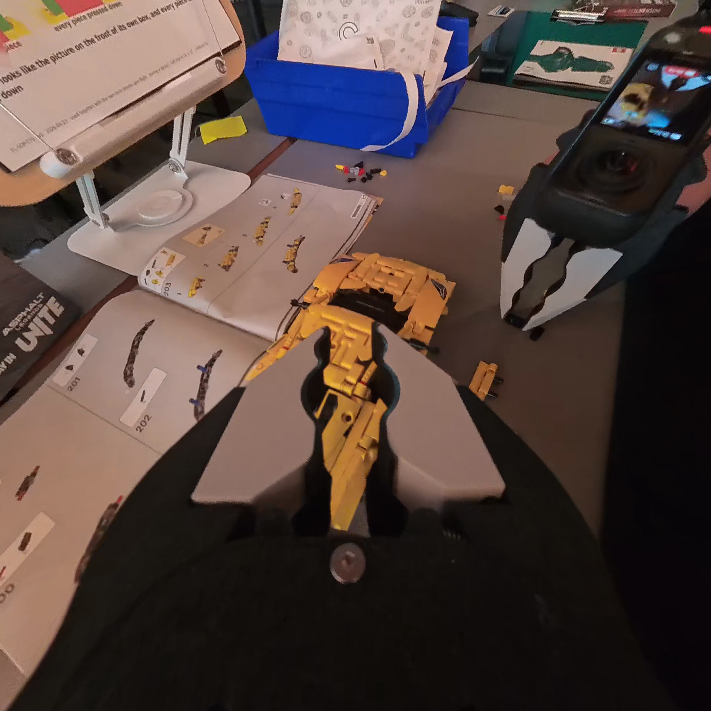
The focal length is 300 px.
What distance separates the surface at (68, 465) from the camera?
24.7 centimetres
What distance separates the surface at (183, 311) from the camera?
31.2 centimetres
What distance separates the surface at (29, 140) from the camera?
23.4 centimetres
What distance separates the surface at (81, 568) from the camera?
20.9 centimetres
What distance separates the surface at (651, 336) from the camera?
25.9 centimetres
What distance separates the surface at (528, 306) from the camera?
30.3 centimetres
